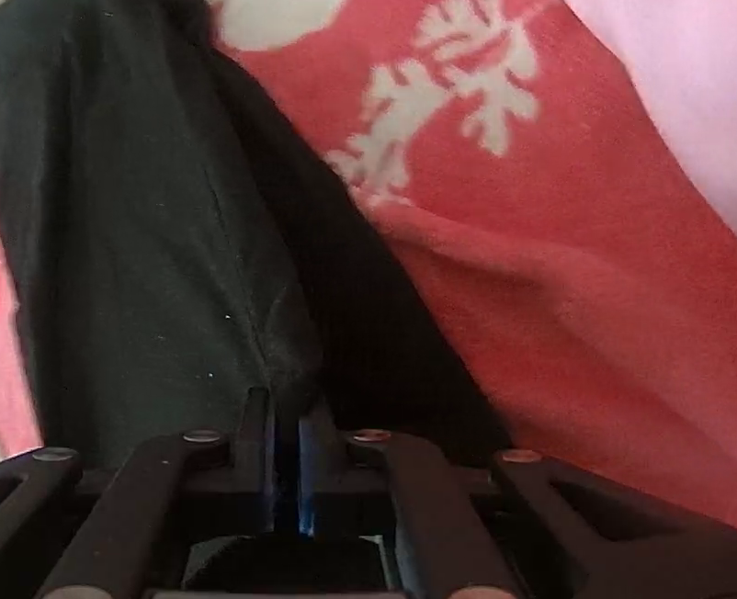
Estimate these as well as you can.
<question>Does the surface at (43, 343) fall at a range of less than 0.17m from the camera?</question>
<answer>No</answer>
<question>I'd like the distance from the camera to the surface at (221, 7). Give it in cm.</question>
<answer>33.0cm</answer>
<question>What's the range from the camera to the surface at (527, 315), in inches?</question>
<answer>7.6in</answer>
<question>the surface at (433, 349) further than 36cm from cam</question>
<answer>No</answer>
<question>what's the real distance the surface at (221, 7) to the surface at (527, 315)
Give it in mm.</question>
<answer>241mm</answer>
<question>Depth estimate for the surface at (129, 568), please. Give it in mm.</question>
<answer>62mm</answer>
